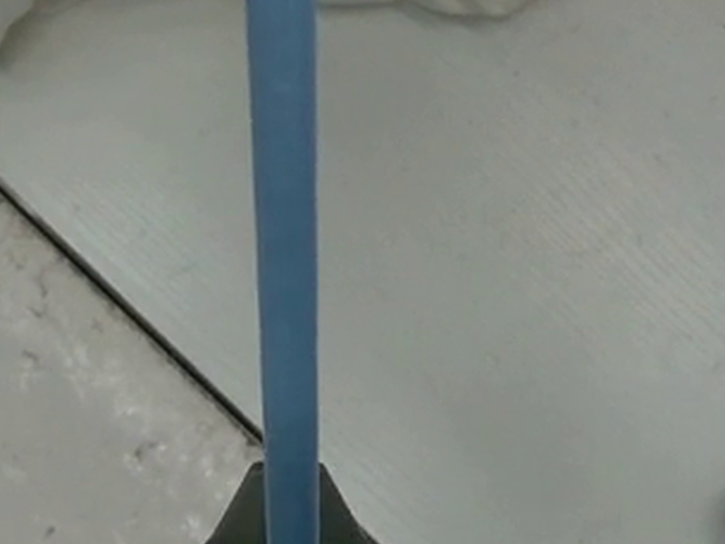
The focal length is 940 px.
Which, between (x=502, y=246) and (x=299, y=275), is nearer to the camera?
(x=299, y=275)

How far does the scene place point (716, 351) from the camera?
41.8 cm

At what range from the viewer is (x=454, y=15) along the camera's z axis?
0.444 meters

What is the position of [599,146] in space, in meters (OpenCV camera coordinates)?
(0.105, -0.055, 0.432)

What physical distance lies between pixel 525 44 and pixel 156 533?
282mm

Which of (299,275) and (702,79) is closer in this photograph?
(299,275)

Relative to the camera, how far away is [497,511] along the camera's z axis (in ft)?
1.375

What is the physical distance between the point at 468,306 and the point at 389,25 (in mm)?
136

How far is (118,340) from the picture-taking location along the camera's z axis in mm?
438

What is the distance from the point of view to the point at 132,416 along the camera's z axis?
43.3cm

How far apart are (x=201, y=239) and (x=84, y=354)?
7.8 cm

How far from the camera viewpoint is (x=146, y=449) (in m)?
0.431

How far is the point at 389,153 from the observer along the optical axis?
1.443 ft

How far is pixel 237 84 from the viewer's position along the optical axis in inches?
17.71

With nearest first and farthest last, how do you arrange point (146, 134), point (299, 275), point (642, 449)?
point (299, 275) → point (642, 449) → point (146, 134)

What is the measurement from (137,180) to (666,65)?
248 millimetres

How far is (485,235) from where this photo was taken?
0.432 meters

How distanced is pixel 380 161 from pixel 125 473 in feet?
0.618

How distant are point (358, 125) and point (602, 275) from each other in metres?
0.130

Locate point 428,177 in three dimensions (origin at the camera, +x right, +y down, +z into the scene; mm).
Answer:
(29, -42, 437)

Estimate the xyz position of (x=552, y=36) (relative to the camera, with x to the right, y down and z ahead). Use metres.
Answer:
(0.085, -0.105, 0.439)

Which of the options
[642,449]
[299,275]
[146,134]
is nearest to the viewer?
[299,275]
